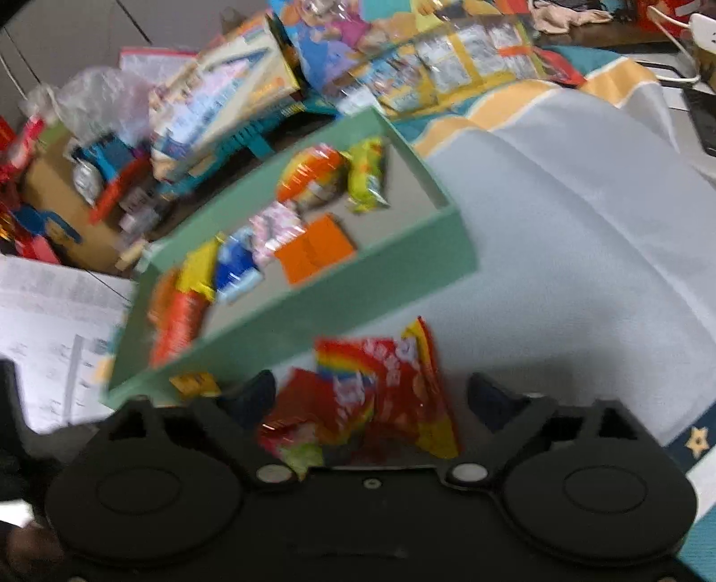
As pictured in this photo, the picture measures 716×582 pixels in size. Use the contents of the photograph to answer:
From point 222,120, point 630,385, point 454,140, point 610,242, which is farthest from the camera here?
point 222,120

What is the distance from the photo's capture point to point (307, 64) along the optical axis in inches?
15.73

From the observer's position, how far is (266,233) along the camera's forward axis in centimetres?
34.8

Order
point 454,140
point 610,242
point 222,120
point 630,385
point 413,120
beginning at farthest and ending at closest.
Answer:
point 222,120 > point 413,120 > point 454,140 > point 610,242 > point 630,385

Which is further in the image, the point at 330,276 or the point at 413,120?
the point at 413,120

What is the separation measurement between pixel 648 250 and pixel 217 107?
62.5 centimetres

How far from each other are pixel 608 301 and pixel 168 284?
1.493 feet

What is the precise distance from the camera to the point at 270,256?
33.3 centimetres

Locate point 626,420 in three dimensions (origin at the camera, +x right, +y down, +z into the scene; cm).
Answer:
(6.7, 3.3, 6.4)

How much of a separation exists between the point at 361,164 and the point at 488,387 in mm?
261

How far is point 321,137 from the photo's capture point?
1.158ft

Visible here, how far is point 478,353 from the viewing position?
18.1 centimetres

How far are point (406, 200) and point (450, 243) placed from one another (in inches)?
4.43

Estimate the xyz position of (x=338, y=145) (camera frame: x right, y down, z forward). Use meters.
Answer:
(-0.038, -0.176, 0.362)

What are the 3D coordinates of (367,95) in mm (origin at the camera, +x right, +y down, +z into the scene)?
(-4, -271, 392)

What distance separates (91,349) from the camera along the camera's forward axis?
1.730 feet

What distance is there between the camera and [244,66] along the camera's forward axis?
456 mm

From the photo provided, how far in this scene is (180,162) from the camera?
50.1cm

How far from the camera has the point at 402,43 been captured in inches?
13.07

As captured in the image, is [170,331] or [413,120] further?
[413,120]

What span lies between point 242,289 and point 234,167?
0.39 meters

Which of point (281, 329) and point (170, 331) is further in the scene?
point (170, 331)
